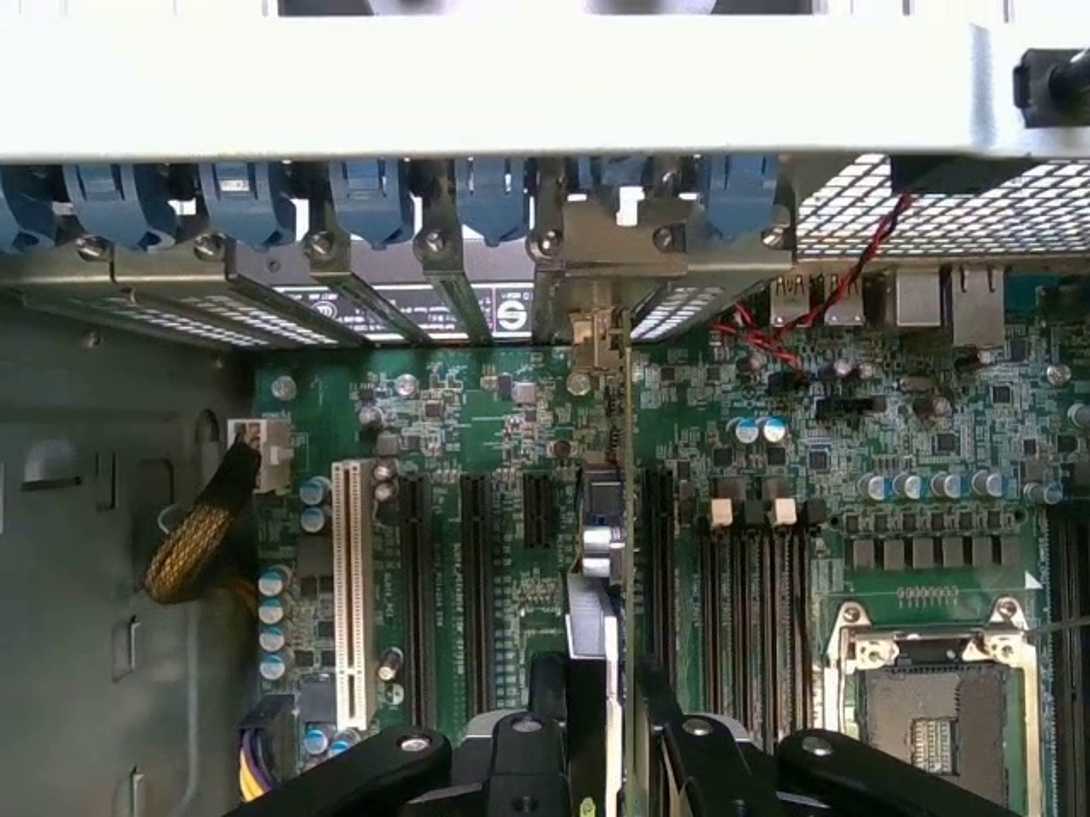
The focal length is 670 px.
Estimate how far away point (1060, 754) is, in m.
0.234
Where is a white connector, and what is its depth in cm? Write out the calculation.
Pixel: (353, 586)
Edges: (352, 460), (356, 725)
Size in the image = sqrt((356 - 352)**2 + (725 - 460)**2) = 265 px
True size ~ 8.5 cm
Depth = focal length * true size / size in the image = 670 * 8.5 / 265 = 21.5 cm
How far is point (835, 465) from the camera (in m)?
0.233
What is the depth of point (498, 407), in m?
0.231
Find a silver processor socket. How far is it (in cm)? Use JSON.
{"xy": [946, 707], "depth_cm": 23.0}
